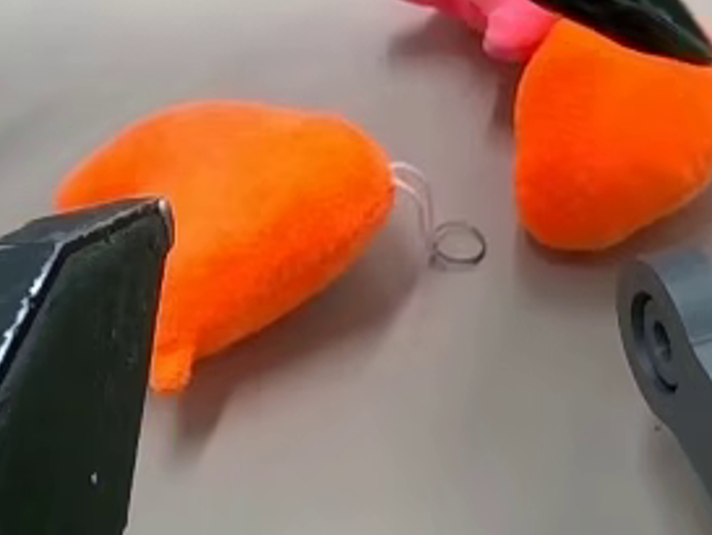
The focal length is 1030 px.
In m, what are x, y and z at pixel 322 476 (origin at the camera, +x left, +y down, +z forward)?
(0.008, 0.050, 0.260)

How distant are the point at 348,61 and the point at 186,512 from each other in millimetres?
185

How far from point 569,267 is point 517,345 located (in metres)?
0.033

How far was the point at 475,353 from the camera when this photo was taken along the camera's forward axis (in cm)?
28.2

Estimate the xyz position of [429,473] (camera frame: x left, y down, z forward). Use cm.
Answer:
(-1.8, 5.0, 25.8)

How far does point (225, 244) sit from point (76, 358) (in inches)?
7.47

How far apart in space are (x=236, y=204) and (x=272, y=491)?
2.84 inches

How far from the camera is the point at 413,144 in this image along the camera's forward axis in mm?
342

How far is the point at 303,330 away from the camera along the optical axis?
0.954ft

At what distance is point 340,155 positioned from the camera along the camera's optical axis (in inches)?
11.05

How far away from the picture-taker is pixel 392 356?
283 mm

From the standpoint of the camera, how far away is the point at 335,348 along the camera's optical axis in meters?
0.286

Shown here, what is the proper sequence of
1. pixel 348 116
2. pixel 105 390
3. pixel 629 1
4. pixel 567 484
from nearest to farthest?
pixel 105 390, pixel 629 1, pixel 567 484, pixel 348 116

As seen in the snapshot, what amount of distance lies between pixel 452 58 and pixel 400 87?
25 mm

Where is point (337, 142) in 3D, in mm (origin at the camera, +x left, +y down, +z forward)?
(5, -35, 283)

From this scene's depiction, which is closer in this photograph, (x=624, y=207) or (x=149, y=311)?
(x=149, y=311)

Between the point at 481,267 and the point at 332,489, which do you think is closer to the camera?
the point at 332,489

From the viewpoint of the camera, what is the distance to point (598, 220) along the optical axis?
0.287m

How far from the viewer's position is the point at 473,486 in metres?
0.255

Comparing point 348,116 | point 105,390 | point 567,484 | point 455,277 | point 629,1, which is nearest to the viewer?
point 105,390

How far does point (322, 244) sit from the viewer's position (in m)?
0.270
